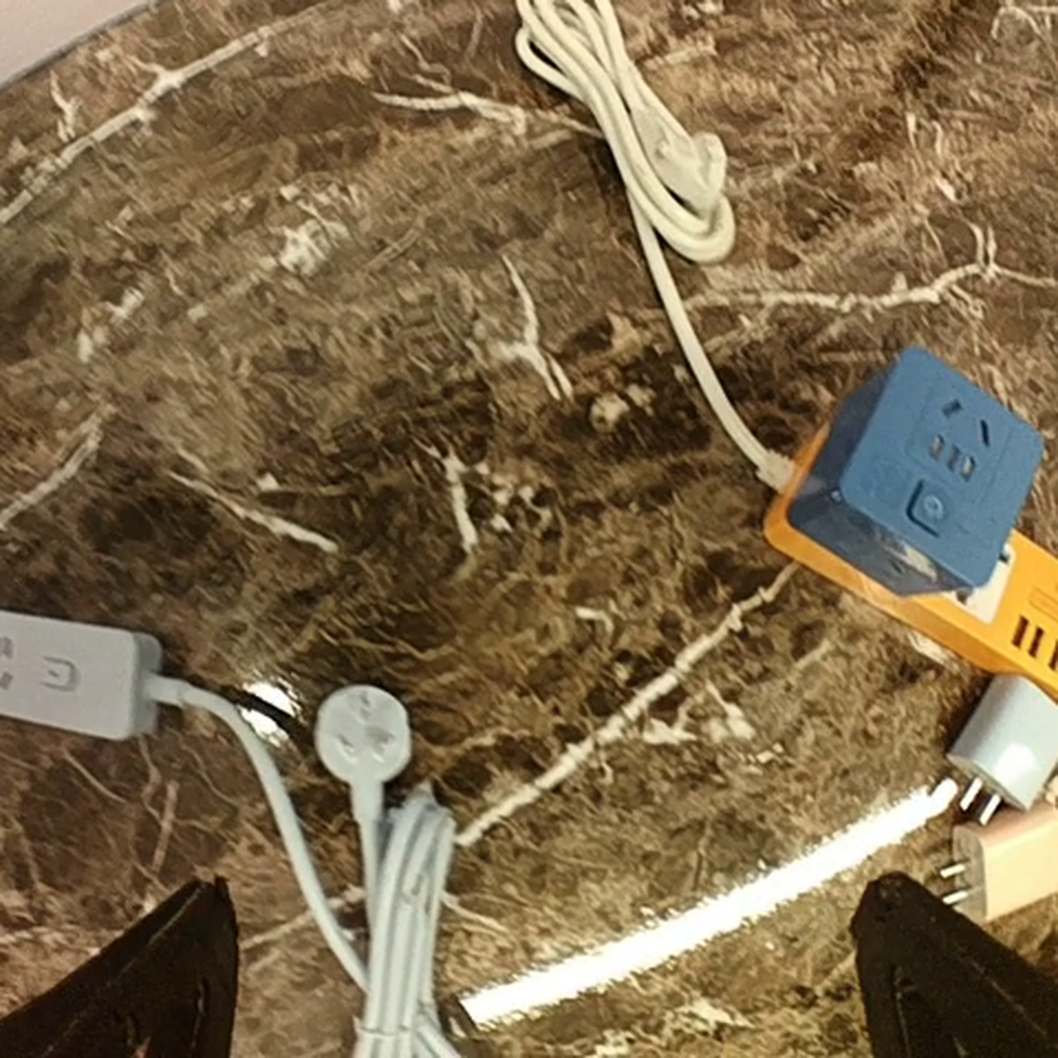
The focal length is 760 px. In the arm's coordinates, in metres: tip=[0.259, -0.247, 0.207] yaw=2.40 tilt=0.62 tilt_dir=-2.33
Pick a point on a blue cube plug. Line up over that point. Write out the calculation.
Blue cube plug: pixel (915, 490)
Spot straight below the gripper: (548, 775)
Gap right in the image ≈ 0.111 m
Gap up in the image ≈ 0.086 m
Image right, in the arm's axes = (cos(yaw), sin(yaw)) = (cos(2.40), sin(2.40)) = (-0.737, 0.675)
Image up, in the arm's axes = (-sin(yaw), cos(yaw)) = (-0.675, -0.737)
Move = gap right × image right + gap up × image up = 0.111 × (-0.737, 0.675) + 0.086 × (-0.675, -0.737) = (-0.140, 0.012) m
New position = tip + move = (0.259, -0.247) + (-0.140, 0.012) = (0.119, -0.235) m
Length of the move = √((-0.140)² + 0.012²) = 0.141 m
Lined up before the move (within 0.02 m)? 0.141 ≥ 0.02, so no
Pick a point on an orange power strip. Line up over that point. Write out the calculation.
Orange power strip: pixel (1037, 622)
Spot straight below the gripper: (548, 775)
Gap right in the image ≈ 0.197 m
Gap up in the image ≈ 0.047 m
Image right, in the arm's axes = (cos(yaw), sin(yaw)) = (cos(2.40), sin(2.40)) = (-0.737, 0.675)
Image up, in the arm's axes = (-sin(yaw), cos(yaw)) = (-0.675, -0.737)
Move = gap right × image right + gap up × image up = 0.197 × (-0.737, 0.675) + 0.047 × (-0.675, -0.737) = (-0.177, 0.098) m
New position = tip + move = (0.259, -0.247) + (-0.177, 0.098) = (0.082, -0.149) m
Length of the move = √((-0.177)² + 0.098²) = 0.202 m
Lined up before the move (within 0.02 m)? 0.202 ≥ 0.02, so no
